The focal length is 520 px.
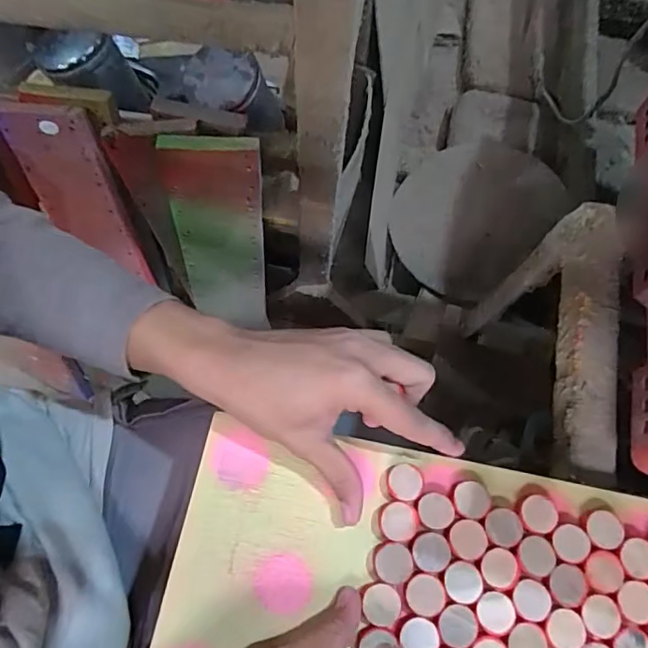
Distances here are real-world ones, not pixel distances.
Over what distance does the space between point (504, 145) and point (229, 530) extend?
1002 mm

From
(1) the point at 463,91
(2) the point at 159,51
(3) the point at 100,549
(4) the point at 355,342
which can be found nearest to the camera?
(4) the point at 355,342

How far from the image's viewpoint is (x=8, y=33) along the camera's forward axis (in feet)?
3.462

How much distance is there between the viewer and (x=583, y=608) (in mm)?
294

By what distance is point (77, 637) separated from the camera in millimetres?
356

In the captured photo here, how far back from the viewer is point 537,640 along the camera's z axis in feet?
0.949

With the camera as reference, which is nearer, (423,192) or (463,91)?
(423,192)

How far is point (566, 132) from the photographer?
100.6cm

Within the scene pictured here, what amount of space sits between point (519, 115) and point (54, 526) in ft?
3.577

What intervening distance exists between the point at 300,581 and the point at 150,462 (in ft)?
0.627

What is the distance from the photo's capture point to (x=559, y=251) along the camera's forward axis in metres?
0.440

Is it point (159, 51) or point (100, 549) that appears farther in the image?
point (159, 51)

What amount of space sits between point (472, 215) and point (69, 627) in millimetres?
823

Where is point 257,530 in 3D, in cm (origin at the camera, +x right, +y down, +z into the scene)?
(-4.1, 12.5, 31.7)

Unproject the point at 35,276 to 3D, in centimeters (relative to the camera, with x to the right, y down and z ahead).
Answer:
(-18.1, -3.0, 32.8)

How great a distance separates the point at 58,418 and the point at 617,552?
1.416ft

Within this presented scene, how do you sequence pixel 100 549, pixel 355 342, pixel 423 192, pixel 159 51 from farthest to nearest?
1. pixel 423 192
2. pixel 159 51
3. pixel 100 549
4. pixel 355 342

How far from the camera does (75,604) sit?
0.365 meters

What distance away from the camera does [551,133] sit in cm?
102.7

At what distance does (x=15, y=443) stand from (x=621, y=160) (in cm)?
118.1

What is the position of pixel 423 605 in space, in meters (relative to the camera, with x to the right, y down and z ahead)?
(0.056, 0.158, 0.294)

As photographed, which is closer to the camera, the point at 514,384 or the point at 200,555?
the point at 200,555

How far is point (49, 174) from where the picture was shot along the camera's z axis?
0.552m
